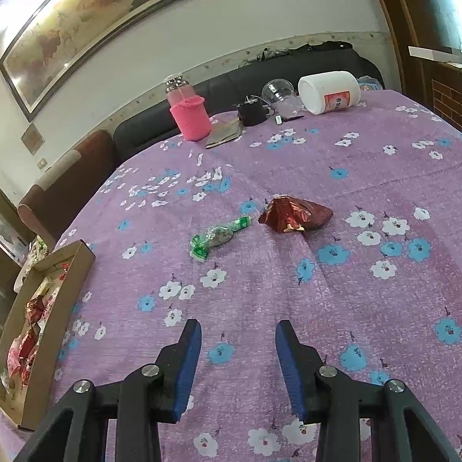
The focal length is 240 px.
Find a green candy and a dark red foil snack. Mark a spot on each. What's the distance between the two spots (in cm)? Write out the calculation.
Green candy: at (216, 236), depth ≈ 23.5 cm
Dark red foil snack: at (286, 213), depth ≈ 20.6 cm
Difference in the image plane ≈ 6.8 cm
Depth difference = 23.5 − 20.6 = 2.9 cm
Straight-line distance = √(difference in the image plane² + depth difference²) = √(6.8² + 2.9²) = 7.4 cm
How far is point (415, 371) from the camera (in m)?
0.11
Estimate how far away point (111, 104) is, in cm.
136.6
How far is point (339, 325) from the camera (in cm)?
14.9
